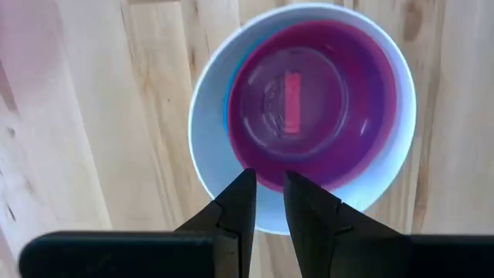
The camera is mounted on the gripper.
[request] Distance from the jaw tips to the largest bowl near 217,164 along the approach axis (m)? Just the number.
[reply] 0.058
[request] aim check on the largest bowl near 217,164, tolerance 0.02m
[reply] nope
